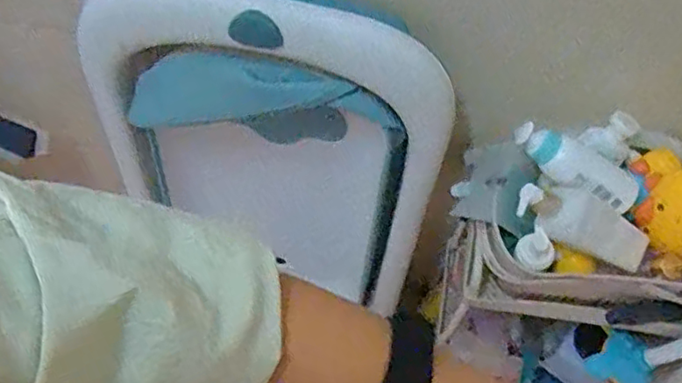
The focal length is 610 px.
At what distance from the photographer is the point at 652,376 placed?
86.2cm

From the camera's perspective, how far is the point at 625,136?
79.1 centimetres

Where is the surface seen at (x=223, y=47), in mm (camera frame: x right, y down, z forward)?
(-139, -171, 730)

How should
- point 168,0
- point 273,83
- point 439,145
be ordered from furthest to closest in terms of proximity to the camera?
point 439,145
point 273,83
point 168,0

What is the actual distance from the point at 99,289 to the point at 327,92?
612 millimetres

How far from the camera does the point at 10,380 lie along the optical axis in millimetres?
199

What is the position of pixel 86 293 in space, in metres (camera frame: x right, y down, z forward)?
(-0.088, 0.035, 0.212)

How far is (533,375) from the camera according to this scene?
39.05 inches

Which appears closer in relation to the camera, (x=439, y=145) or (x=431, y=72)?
(x=431, y=72)

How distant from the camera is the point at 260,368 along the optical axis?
265 mm

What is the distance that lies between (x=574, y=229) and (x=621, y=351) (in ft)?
0.917

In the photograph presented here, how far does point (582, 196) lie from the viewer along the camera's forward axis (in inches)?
28.62

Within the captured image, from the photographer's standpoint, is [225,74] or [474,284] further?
[474,284]

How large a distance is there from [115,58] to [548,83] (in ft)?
1.837

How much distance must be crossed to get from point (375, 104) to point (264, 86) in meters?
0.158

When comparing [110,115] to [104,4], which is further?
[110,115]

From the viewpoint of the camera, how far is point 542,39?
2.575ft

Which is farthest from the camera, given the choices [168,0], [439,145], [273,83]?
[439,145]

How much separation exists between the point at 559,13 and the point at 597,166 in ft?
0.637

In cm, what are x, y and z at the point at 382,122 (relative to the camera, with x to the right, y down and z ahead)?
(5.9, -9.7, 86.3)

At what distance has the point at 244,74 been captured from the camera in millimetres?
761

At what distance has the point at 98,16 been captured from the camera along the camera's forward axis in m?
0.734

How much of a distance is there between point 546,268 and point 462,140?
0.223 meters
